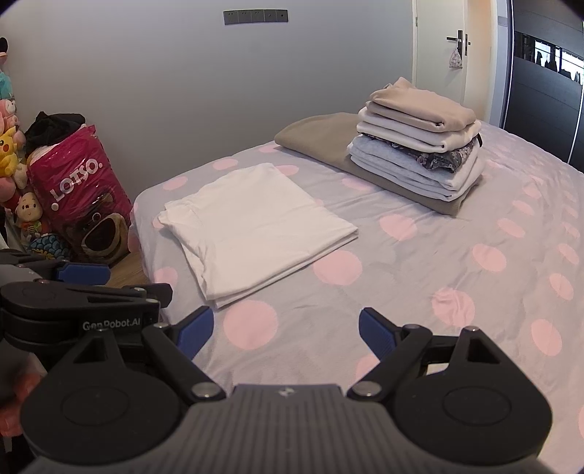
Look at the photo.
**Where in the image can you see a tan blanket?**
column 317, row 135

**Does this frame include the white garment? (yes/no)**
yes

